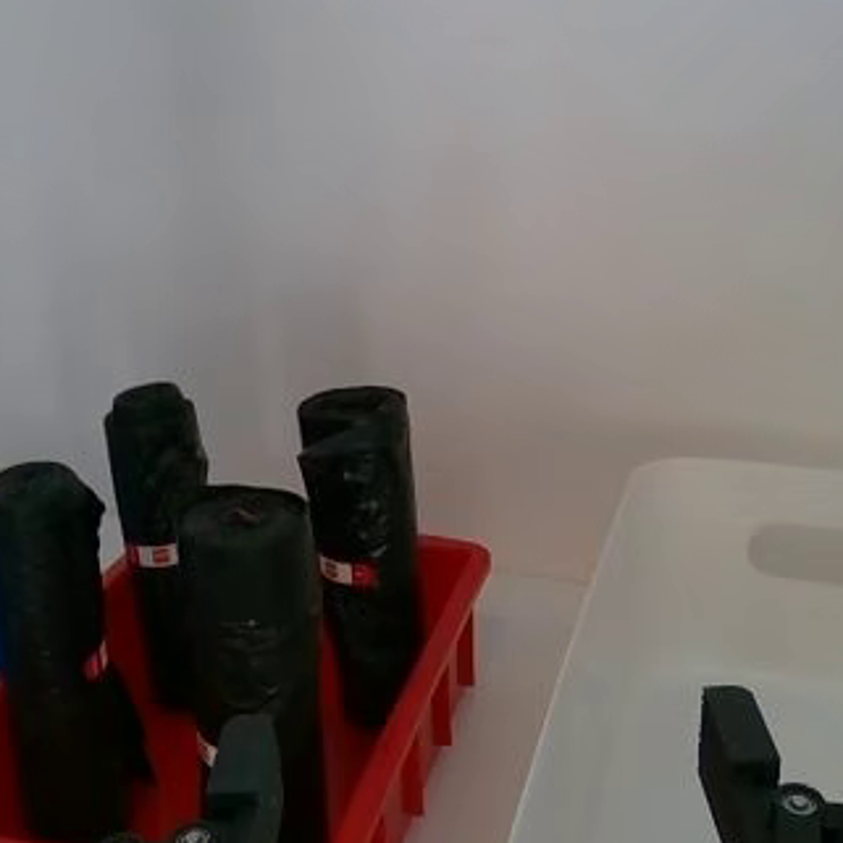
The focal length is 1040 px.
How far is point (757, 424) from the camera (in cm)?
54.9
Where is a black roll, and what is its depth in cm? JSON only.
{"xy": [245, 539], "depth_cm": 33.7}
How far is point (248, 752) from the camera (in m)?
0.155
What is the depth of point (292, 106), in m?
0.555
